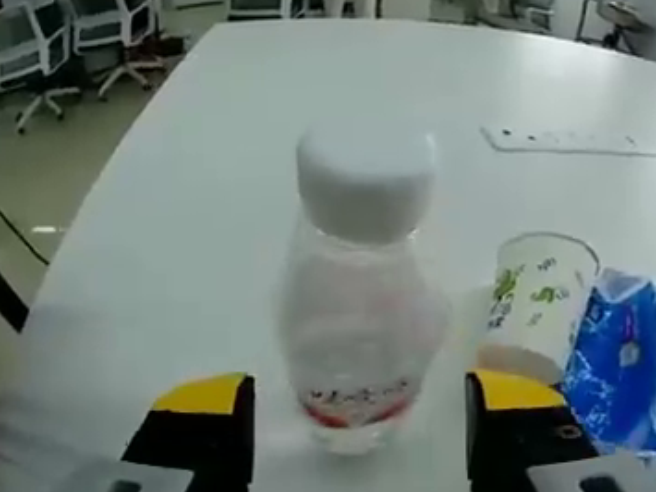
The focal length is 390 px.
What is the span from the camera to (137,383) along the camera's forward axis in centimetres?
21.6

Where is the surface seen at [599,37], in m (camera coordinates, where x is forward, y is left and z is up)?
(2.221, -2.158, 1.622)

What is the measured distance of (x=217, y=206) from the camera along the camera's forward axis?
0.333m

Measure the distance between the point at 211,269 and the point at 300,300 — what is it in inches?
7.84

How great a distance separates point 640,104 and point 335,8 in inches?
85.35

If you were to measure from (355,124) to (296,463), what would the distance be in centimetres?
17.9

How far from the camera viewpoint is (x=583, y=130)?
443mm

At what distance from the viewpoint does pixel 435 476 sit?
178 mm

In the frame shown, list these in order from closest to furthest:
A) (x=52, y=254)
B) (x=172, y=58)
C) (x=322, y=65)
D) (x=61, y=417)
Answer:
(x=61, y=417) → (x=322, y=65) → (x=52, y=254) → (x=172, y=58)

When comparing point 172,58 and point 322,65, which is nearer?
point 322,65

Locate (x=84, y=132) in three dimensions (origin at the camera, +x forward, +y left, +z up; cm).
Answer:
(197.8, 151.3, 64.4)

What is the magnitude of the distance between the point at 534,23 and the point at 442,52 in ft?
7.888

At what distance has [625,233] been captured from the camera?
29.8 centimetres

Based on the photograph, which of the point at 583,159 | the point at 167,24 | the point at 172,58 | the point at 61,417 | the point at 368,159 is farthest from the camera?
the point at 167,24

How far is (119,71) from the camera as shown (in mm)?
2299

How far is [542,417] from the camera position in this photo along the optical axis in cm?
6.8

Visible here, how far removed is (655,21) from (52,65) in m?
4.274

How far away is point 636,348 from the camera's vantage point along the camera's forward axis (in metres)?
0.183

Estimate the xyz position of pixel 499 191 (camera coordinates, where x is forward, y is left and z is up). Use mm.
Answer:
(346, -165, 50)

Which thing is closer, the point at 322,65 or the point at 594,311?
the point at 594,311

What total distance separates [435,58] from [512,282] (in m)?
0.546

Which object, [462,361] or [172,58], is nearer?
[462,361]

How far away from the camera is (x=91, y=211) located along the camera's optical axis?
1.074 ft
